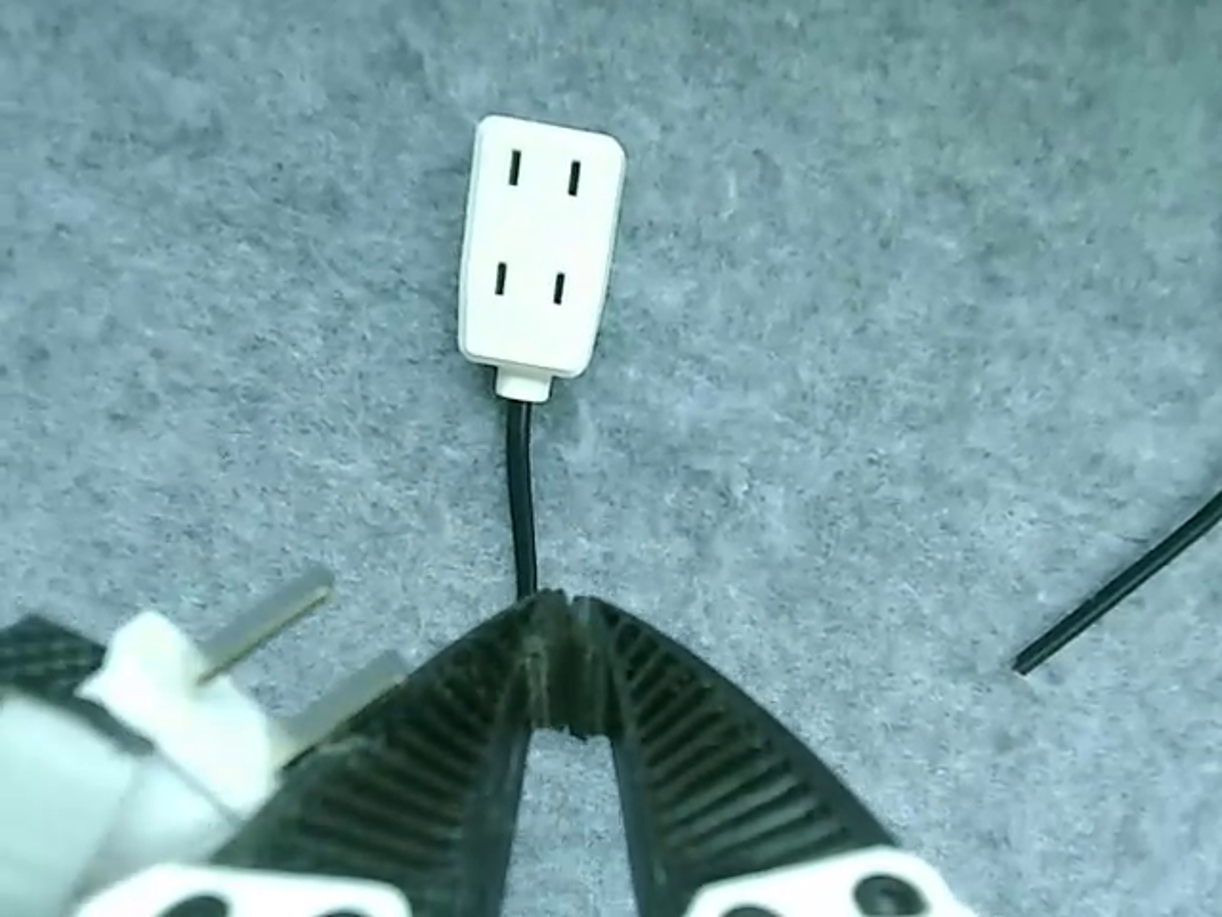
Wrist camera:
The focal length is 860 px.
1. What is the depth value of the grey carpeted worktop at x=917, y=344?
Roughly 198mm.
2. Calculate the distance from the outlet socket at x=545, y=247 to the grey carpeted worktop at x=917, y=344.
Roughly 88mm.
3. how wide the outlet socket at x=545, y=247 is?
Roughly 31mm.
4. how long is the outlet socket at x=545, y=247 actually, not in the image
Roughly 58mm.
